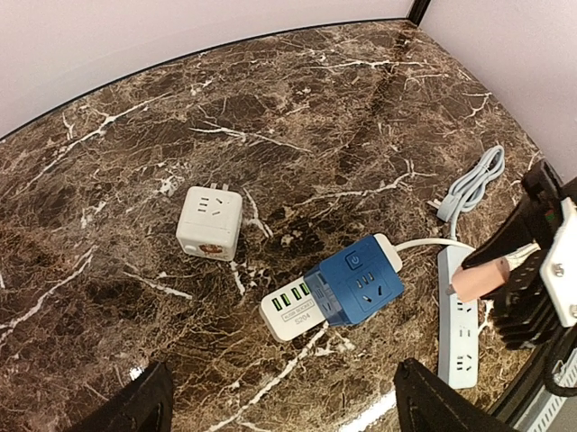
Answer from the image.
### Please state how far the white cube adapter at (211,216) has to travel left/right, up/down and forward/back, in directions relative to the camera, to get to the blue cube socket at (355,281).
right by 0.127 m, down by 0.053 m, back by 0.047 m

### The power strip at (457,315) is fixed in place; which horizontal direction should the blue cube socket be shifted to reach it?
right

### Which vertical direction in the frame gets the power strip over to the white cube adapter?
up

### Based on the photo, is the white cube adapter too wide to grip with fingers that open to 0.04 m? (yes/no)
yes

